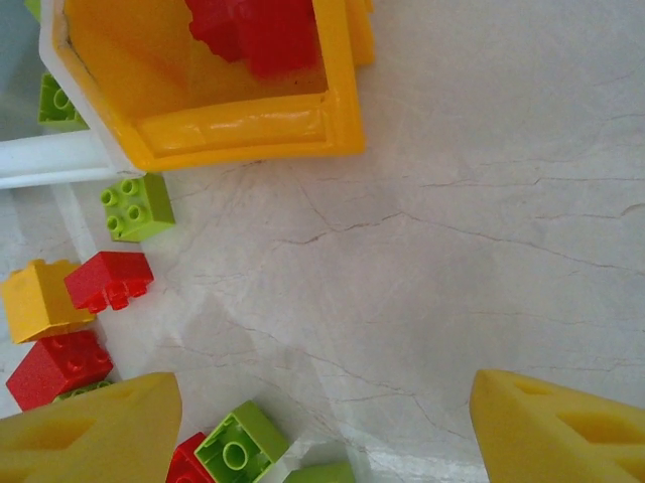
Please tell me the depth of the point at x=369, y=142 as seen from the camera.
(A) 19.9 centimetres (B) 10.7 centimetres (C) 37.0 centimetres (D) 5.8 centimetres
(A) 19.9 centimetres
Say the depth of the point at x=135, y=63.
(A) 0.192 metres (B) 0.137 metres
(A) 0.192 metres
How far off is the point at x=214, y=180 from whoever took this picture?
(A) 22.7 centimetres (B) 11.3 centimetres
(A) 22.7 centimetres
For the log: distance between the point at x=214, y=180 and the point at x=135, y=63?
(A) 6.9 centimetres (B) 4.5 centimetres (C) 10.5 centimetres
(A) 6.9 centimetres
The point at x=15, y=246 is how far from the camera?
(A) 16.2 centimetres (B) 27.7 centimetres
(B) 27.7 centimetres
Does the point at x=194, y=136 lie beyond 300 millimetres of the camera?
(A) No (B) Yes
(A) No
